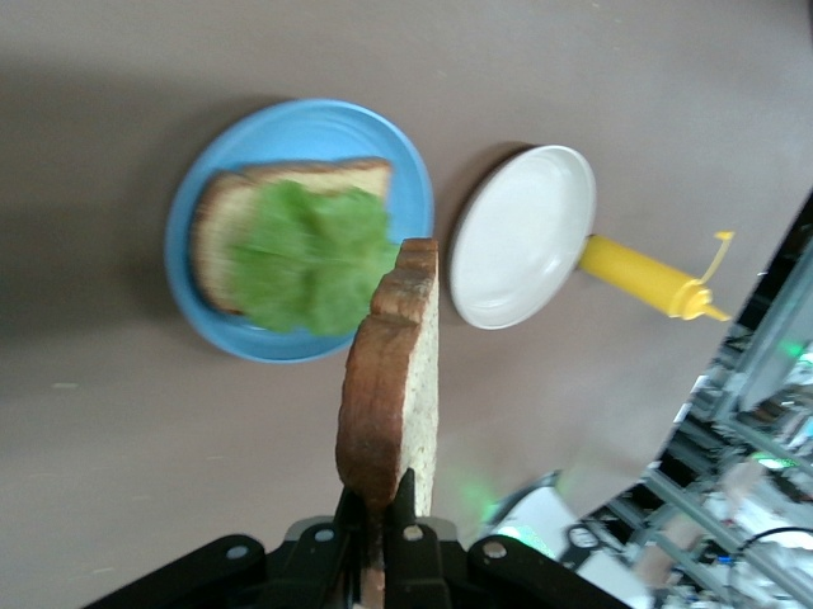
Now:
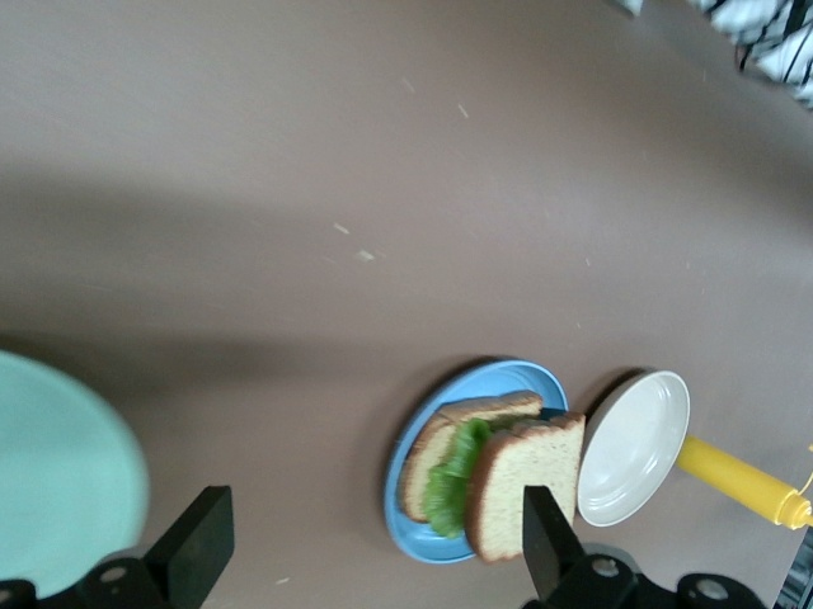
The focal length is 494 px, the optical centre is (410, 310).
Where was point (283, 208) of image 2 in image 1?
out of view
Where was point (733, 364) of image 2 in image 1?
[653, 156]
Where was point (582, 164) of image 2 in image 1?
out of view
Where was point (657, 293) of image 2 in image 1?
[553, 42]
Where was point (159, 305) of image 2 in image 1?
out of view
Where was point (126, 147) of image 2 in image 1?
out of view
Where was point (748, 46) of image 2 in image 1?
out of view
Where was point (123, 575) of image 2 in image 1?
on the gripper
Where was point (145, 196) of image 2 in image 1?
out of view
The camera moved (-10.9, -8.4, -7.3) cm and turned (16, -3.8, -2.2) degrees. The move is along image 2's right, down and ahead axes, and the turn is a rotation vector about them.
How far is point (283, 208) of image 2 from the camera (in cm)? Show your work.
Same point in image 1: out of view, so can't triangulate
Depth ≈ 29.6 cm
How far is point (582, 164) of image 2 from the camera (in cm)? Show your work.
Same point in image 1: out of view, so can't triangulate
Depth ≈ 41.6 cm
